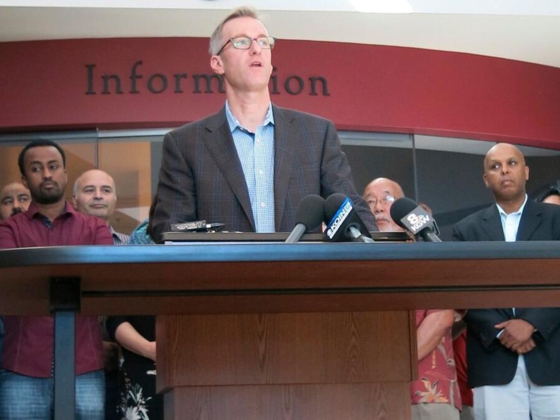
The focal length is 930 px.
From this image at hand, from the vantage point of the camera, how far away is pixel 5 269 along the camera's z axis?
5.04 feet

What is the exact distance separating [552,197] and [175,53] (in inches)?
133

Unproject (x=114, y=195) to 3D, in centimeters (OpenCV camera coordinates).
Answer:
(-86, -8, 480)

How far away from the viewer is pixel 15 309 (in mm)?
2020

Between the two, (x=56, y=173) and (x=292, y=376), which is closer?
(x=292, y=376)

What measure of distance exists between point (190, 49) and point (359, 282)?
575 cm

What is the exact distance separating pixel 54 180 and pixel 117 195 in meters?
3.41

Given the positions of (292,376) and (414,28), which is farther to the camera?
(414,28)

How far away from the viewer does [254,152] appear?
8.57 ft

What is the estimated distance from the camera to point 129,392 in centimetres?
359

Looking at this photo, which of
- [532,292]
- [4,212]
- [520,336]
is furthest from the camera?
[4,212]

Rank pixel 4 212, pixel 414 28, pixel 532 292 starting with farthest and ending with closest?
pixel 414 28
pixel 4 212
pixel 532 292

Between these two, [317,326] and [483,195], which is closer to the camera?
[317,326]

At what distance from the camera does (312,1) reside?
6.71 meters

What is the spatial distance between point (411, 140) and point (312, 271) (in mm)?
6321

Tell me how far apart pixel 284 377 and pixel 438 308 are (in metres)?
0.44

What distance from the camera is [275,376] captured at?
6.70 feet

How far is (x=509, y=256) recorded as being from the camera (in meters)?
1.57

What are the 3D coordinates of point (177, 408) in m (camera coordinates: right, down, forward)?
(-0.22, 0.43, 2.02)

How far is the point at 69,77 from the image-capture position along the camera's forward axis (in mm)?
7211

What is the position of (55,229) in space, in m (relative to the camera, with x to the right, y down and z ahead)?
(-0.90, 0.08, 3.74)

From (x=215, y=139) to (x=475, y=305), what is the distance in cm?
87

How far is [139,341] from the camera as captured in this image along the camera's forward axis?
3539 mm
